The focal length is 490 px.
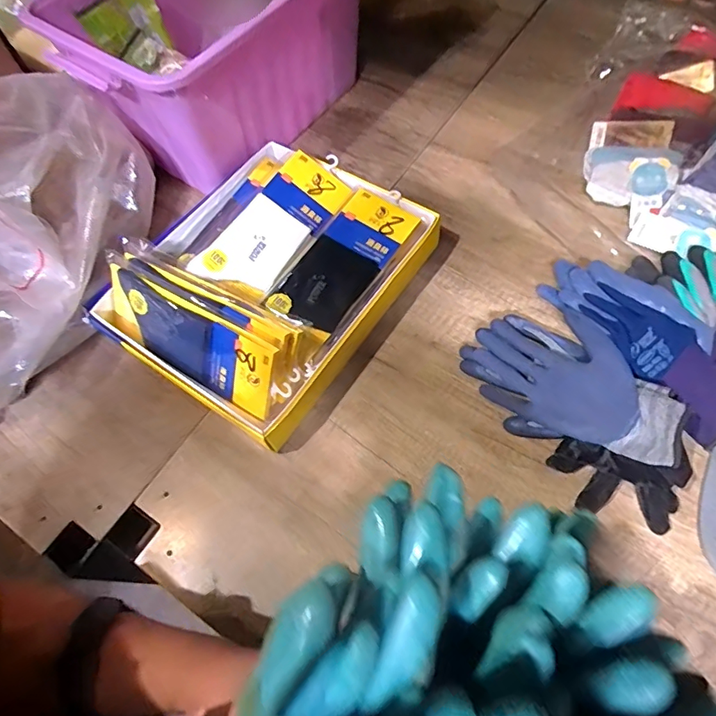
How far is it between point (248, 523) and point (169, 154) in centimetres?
56.3

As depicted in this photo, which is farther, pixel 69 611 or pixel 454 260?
pixel 454 260

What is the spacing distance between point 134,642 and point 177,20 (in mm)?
815

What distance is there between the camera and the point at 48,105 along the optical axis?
617 mm

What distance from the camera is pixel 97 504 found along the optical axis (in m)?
0.521

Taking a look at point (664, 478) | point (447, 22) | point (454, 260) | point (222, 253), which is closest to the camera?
point (664, 478)

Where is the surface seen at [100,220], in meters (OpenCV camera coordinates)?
(-0.311, -0.166, 0.585)

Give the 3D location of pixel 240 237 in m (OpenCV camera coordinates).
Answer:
(-0.143, -0.146, 0.589)

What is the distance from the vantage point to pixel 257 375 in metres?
0.508

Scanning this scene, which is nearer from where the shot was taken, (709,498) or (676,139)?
(709,498)

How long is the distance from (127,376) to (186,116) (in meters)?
0.349

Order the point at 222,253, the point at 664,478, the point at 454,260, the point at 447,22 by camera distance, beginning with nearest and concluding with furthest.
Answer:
1. the point at 664,478
2. the point at 222,253
3. the point at 454,260
4. the point at 447,22

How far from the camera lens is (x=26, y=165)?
1.719ft

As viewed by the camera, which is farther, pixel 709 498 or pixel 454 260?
pixel 454 260

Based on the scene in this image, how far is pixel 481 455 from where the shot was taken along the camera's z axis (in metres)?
0.525

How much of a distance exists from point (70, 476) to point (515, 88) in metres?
0.831

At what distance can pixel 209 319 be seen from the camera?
1.727 ft

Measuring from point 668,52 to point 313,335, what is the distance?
0.702 meters

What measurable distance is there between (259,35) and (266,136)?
17.5cm

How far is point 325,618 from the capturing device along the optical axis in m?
0.186

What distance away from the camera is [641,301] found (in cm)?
52.1

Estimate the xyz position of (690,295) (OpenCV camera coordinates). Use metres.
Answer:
(0.374, -0.070, 0.547)

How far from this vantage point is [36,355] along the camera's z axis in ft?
1.743
